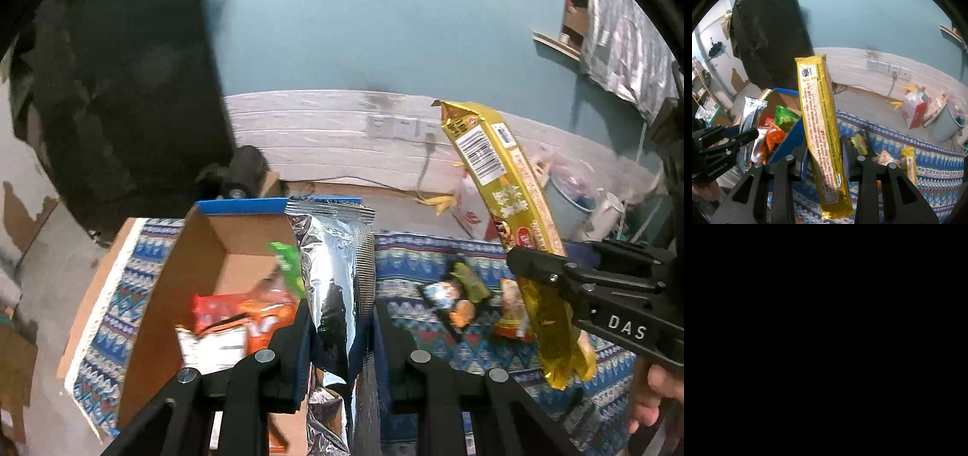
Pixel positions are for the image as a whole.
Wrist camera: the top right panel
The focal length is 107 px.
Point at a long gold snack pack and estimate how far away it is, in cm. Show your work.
Pixel: (820, 120)
Opposite edges: (806, 140), (838, 134)
Size in the image = √((838 − 806)² + (140 − 134)²) = 33 px
Real size ≈ 2.9 cm
Distance = focal length × real size / size in the image = 107 × 2.9 / 33 = 9.4 cm
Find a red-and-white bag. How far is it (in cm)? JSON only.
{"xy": [914, 110], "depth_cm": 46.5}
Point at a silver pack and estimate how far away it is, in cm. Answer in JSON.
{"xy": [751, 112], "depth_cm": 15.2}
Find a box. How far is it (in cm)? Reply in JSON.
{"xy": [778, 100], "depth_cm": 42.6}
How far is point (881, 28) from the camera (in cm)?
43.1
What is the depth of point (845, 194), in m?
0.084
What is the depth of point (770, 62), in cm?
61.1
